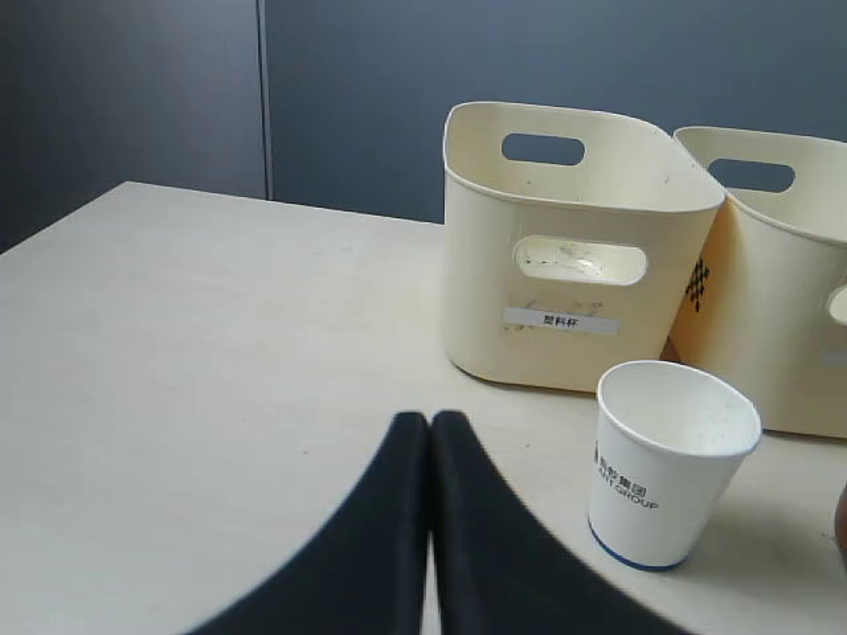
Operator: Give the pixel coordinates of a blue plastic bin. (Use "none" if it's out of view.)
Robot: none
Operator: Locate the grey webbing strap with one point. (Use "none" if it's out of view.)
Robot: none
Operator: Give a pixel on the paper cup, and its distance along the optical axis in centimeters. (Use "none" if it's out of view.)
Robot: 668,463, 30.9 cm
